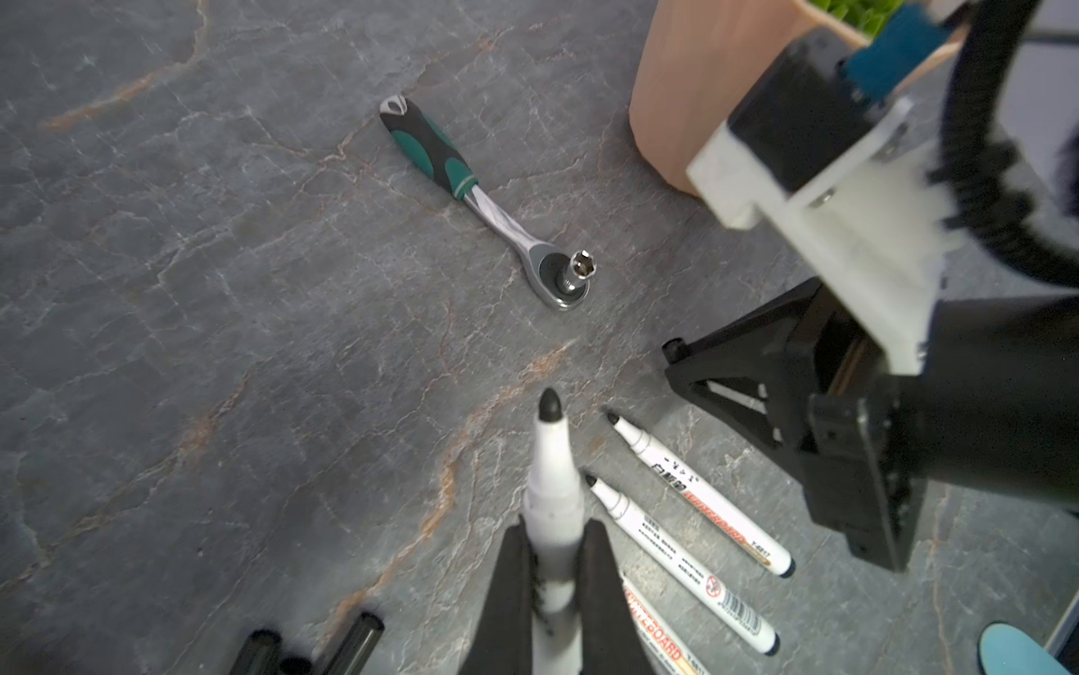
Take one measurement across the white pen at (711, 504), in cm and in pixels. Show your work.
Actual span: about 12.7 cm
Edge pixels: (606, 414), (792, 573)
Span in pixels = sqrt((792 - 606)^2 + (573 - 414)^2) = 245 px
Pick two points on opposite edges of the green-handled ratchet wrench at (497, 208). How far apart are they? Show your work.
Actual span: about 15.3 cm
Edge pixels: (387, 98), (584, 295)
Span in pixels = sqrt((584 - 387)^2 + (295 - 98)^2) = 279 px
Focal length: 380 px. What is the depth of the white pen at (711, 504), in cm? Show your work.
Depth = focal length * actual span / span in pixels = 380 * 12.7 / 245 = 19.7 cm
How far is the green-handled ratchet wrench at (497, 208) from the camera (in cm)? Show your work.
Depth = focal length * actual span / span in pixels = 380 * 15.3 / 279 = 20.8 cm
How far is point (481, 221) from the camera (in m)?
0.227
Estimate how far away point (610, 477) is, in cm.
20.7
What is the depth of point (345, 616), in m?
0.168
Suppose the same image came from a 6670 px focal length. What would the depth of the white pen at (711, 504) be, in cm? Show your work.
Depth = focal length * actual span / span in pixels = 6670 * 12.7 / 245 = 345.8 cm
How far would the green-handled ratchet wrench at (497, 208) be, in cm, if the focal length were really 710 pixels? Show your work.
Depth = focal length * actual span / span in pixels = 710 * 15.3 / 279 = 38.9 cm
